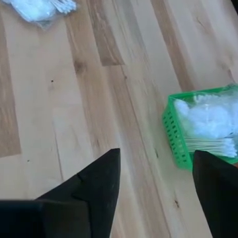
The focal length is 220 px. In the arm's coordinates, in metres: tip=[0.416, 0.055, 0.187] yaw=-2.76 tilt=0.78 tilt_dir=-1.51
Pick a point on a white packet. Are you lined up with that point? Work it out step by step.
White packet: at (37, 10)
Going straight down, the gripper lands at: (98, 186)
Error right in the image ~ -0.113 m
Error up in the image ~ 0.252 m
Image right, in the arm's axes = (cos(yaw), sin(yaw)) = (cos(-2.76), sin(-2.76)) = (-0.928, -0.372)
Image up, in the arm's axes = (-sin(yaw), cos(yaw)) = (0.372, -0.928)
Move = error right * image right + error up * image up = -0.113 * (-0.928, -0.372) + 0.252 * (0.372, -0.928) = (0.199, -0.192) m
Target = tip + move = (0.416, 0.055) + (0.199, -0.192) = (0.615, -0.137) m
Distance to move = sqrt(0.199**2 + (-0.192)**2) = 0.277 m
Lined up (within 0.02 m)? 0.277 >= 0.02, so no
